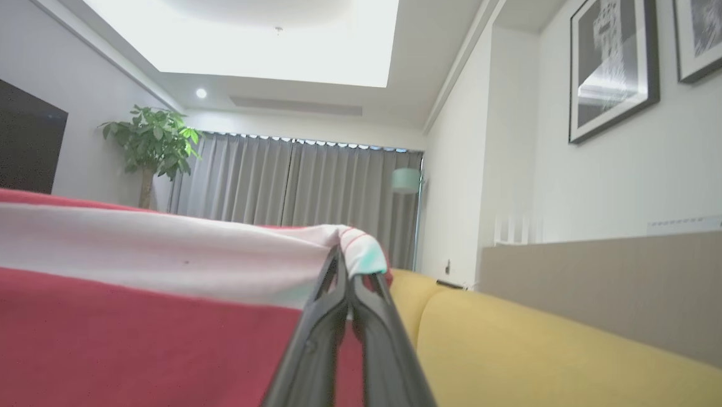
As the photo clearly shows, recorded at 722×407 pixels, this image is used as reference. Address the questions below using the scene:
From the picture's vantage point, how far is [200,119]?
3.847 m

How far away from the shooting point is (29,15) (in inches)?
77.13

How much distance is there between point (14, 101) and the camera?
6.078 feet

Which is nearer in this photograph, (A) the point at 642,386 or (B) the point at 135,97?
(A) the point at 642,386

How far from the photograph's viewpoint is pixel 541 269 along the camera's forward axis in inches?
42.27

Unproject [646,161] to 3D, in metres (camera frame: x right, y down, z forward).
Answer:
(0.947, -0.140, 1.041)

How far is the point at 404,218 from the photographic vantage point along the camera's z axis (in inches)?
146.40

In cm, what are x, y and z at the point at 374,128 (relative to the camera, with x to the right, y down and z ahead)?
(15.5, -91.2, 384.5)

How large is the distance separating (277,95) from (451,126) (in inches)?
77.85

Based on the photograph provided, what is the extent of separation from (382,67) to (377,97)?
0.512 metres

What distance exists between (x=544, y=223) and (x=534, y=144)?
1.529 ft

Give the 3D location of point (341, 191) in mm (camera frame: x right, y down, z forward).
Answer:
(-239, -144, 3768)

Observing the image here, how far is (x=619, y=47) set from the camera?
1181 millimetres

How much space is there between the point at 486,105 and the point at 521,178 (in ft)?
1.546

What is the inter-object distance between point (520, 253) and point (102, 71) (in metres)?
3.516

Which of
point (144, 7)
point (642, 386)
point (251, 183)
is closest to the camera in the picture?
point (642, 386)

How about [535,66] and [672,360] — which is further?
[535,66]

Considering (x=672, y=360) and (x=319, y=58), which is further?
(x=319, y=58)

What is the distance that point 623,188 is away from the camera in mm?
1117

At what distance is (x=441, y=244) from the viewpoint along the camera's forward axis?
239.5cm

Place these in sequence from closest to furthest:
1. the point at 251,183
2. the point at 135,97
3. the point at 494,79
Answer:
the point at 494,79
the point at 135,97
the point at 251,183

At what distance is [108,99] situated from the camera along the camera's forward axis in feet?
8.932

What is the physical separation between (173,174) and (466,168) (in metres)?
2.741
